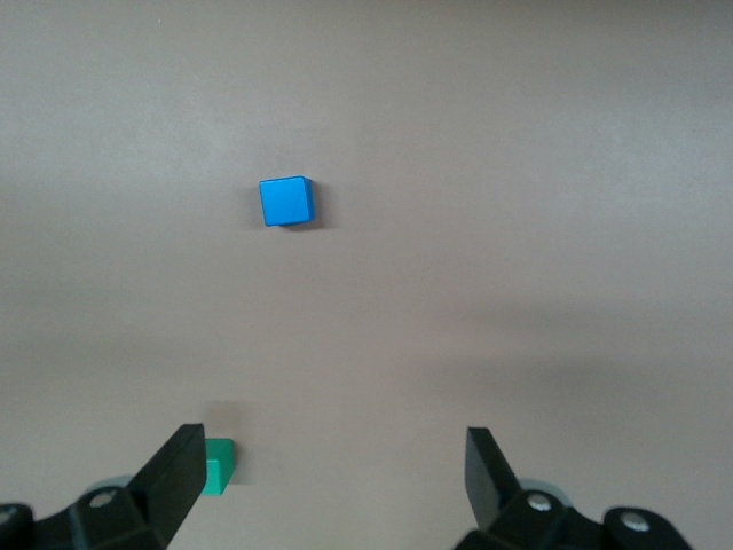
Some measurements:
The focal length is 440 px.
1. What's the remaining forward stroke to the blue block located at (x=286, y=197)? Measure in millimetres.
about 329 millimetres
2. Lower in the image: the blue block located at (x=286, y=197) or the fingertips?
the fingertips
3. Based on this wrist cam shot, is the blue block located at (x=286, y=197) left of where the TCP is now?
yep
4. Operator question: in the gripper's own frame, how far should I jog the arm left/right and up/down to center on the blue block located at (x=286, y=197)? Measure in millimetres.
left by 75 millimetres / up by 108 millimetres
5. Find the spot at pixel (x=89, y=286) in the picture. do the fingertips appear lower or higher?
lower
